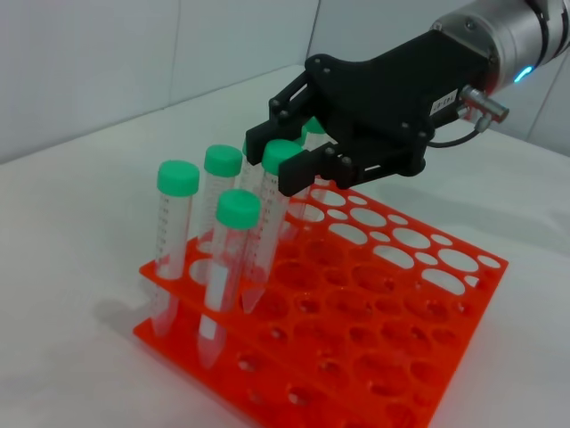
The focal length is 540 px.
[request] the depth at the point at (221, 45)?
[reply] 70.1 cm
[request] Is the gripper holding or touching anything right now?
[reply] A green-capped clear tube
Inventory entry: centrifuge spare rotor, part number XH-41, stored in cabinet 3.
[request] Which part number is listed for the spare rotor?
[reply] The spare rotor's part number is XH-41.
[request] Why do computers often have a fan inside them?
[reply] A fan moves air through the computer to keep its parts from overheating.
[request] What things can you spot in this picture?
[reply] I can see a black robotic gripper, several clear tubes with green caps, and a red rack with round holes on a white surface.
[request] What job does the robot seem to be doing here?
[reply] Placing or removing tubes in a rack
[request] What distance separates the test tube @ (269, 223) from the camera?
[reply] 29.9 cm
